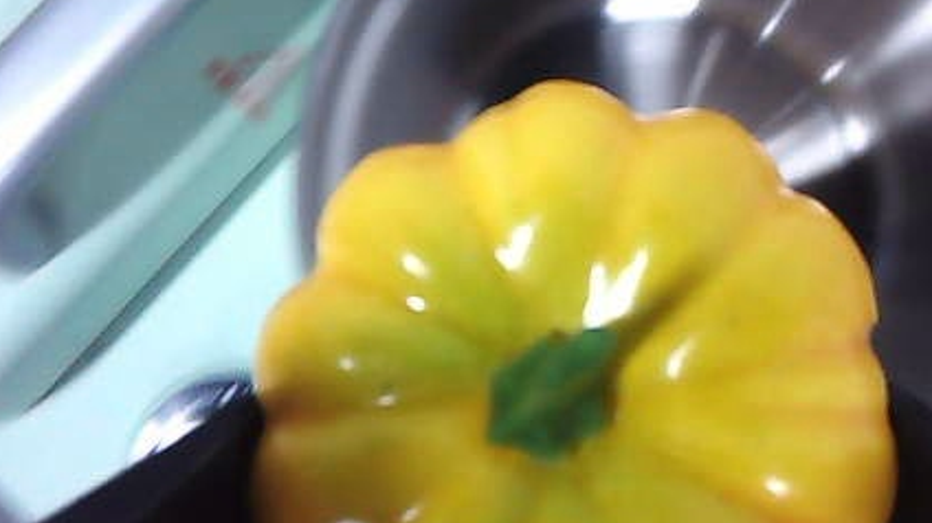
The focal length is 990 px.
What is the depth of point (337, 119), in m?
0.193
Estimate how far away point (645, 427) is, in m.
0.109
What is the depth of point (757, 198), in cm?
11.7
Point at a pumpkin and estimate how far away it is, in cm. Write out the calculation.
Pixel: (583, 423)
Endpoints: (262, 399), (884, 399)
Apparent span = 884 − 262 = 622 px
Physical span ≈ 7.1 cm
Distance from the camera = focal length × physical span ÷ apparent span = 990 × 7.1 ÷ 622 = 11.3 cm
